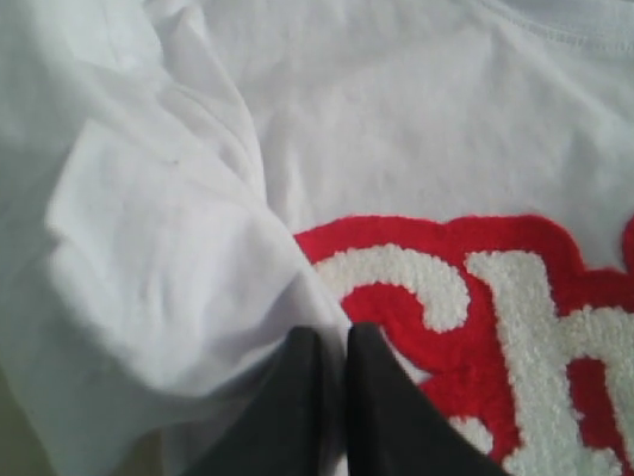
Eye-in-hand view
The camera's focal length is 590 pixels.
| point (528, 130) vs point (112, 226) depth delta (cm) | 4.4 |
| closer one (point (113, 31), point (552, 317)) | point (552, 317) |
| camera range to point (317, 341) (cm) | 10.7 |
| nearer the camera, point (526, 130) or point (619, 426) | point (619, 426) |
